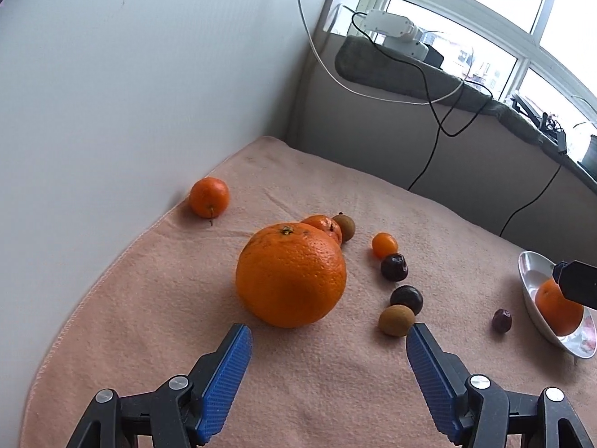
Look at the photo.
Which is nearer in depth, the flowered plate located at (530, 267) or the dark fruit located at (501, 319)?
the dark fruit
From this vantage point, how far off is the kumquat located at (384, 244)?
25.6 cm
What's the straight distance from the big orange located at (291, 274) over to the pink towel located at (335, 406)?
8.5 cm
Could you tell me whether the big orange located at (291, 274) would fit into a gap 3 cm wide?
no
